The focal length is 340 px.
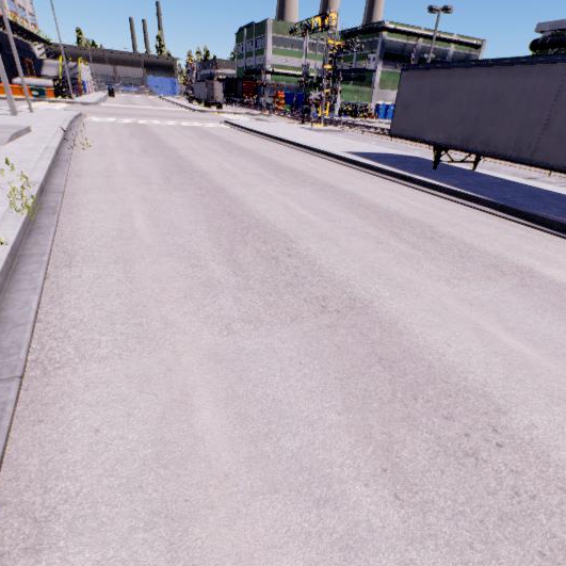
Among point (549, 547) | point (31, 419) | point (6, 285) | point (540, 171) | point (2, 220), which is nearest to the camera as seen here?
point (549, 547)

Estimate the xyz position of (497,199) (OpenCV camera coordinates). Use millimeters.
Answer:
(6342, -2428, 10063)

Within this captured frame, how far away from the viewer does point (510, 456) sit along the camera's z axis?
8.76ft

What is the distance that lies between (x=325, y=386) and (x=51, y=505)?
2.27 m

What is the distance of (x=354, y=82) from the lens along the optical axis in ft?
238

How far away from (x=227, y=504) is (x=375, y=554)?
101cm

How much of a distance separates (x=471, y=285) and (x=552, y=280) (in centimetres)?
168

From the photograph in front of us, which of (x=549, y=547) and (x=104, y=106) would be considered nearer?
(x=549, y=547)

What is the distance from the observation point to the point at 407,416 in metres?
3.00

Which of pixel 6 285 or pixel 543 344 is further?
pixel 6 285

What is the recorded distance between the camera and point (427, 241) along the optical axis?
7.29 m

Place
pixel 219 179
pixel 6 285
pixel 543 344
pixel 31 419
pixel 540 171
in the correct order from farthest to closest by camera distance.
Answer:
pixel 540 171 → pixel 219 179 → pixel 6 285 → pixel 543 344 → pixel 31 419

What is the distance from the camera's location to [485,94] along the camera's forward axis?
39.0 ft

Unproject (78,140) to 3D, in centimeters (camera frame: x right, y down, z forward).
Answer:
(-951, -659, 1675)

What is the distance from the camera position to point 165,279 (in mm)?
5068

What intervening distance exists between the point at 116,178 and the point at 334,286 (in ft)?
27.4

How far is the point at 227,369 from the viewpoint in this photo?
11.3ft

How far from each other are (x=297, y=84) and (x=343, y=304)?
276 feet

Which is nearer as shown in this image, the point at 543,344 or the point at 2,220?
the point at 543,344

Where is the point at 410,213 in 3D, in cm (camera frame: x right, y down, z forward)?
(344, -183, 918)

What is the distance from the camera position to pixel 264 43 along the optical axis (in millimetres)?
73438

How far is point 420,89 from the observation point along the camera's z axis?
48.3ft

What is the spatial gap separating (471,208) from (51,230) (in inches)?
416
